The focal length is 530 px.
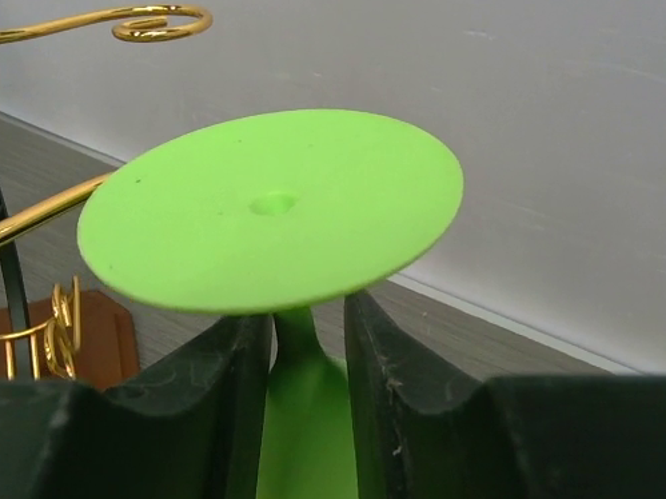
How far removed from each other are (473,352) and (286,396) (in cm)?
31.9

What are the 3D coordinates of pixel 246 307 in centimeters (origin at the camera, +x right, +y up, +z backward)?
(-1.4, -0.9, -8.6)

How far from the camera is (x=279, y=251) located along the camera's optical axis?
0.316 ft

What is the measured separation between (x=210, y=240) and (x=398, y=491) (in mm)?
56

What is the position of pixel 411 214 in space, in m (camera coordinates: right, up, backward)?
(0.015, 0.007, -0.103)

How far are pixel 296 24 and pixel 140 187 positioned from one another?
0.33 metres

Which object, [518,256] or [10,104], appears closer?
[518,256]

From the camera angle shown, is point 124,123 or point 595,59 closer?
point 595,59

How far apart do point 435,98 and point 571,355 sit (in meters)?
0.23

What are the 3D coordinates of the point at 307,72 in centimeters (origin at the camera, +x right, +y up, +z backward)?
(-2.1, 14.3, -42.0)

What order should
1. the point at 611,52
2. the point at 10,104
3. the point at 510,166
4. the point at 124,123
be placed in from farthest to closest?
1. the point at 10,104
2. the point at 124,123
3. the point at 510,166
4. the point at 611,52

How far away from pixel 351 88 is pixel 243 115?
0.12 meters

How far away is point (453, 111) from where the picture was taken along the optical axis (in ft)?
1.25

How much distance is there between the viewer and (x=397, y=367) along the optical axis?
0.284 ft

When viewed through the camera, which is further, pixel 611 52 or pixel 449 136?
pixel 449 136

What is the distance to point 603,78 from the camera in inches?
12.72

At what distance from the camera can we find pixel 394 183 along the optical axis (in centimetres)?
11.2

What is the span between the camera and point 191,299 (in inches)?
3.40

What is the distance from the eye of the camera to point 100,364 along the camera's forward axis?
0.37 metres

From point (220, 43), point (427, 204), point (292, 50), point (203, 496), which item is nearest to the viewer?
point (203, 496)

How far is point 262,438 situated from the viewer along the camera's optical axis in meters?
0.12

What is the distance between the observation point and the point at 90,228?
0.326 feet

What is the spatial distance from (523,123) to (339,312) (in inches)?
8.06
